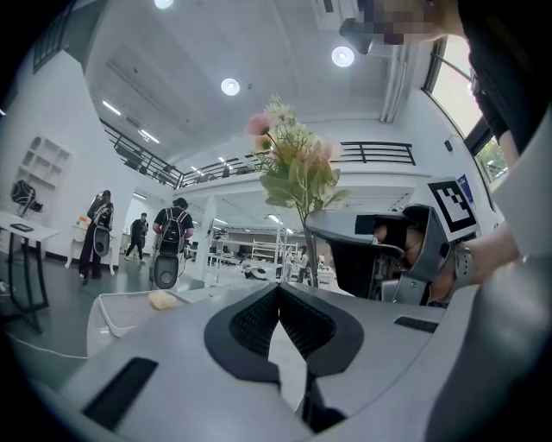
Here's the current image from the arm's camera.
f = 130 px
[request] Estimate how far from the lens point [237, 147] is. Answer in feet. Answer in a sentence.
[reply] The camera sees point [237, 147] at a depth of 13.7 feet.
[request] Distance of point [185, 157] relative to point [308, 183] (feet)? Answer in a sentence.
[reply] Point [308, 183] and point [185, 157] are 21.3 feet apart.
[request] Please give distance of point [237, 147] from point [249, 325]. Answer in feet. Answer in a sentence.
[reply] Going straight from point [237, 147] to point [249, 325] covers 16.8 feet.
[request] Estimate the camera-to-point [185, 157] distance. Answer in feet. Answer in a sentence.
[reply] Point [185, 157] appears at a camera distance of 15.0 feet.
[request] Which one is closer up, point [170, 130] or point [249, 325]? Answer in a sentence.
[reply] Of point [249, 325] and point [170, 130], the one nearer the lens is point [249, 325].
